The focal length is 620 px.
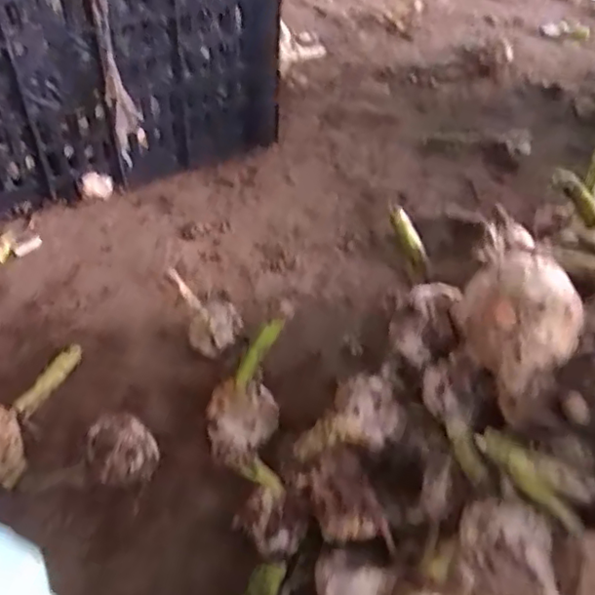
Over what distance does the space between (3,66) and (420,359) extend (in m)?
0.41

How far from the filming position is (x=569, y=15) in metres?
0.98

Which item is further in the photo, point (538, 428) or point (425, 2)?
point (425, 2)

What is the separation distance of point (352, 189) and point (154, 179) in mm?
211

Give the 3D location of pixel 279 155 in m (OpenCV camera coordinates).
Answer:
(-0.020, -0.159, 0.694)

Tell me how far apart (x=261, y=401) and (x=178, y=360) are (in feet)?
0.30

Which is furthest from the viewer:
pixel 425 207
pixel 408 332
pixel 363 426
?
pixel 425 207

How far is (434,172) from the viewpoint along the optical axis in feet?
2.25

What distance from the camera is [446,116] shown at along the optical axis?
2.538ft

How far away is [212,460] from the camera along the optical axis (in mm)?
437

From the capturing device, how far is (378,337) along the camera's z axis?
0.52 meters

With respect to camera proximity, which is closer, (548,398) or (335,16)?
(548,398)

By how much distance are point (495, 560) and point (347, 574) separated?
0.235 feet

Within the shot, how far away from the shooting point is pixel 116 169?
0.63 meters

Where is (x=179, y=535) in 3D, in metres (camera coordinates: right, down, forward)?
(-0.077, 0.156, 0.401)

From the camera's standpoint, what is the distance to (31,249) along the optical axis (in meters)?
0.58

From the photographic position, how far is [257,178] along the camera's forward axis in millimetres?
676

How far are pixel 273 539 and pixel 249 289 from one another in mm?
243

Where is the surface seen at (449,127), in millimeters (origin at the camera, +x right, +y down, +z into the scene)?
(180, -202, 736)

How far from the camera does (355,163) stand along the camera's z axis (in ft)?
2.25

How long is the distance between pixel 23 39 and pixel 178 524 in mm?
392

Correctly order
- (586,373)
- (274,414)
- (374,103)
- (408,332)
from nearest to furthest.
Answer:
(586,373)
(408,332)
(274,414)
(374,103)

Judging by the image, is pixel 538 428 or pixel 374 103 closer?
pixel 538 428
